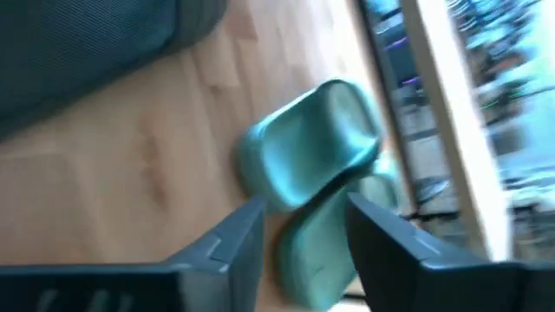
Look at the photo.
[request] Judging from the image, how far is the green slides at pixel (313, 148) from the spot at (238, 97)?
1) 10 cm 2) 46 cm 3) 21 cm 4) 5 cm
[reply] 1
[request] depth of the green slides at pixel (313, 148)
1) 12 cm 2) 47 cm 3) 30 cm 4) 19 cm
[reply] 3
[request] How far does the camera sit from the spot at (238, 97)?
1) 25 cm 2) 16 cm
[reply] 1
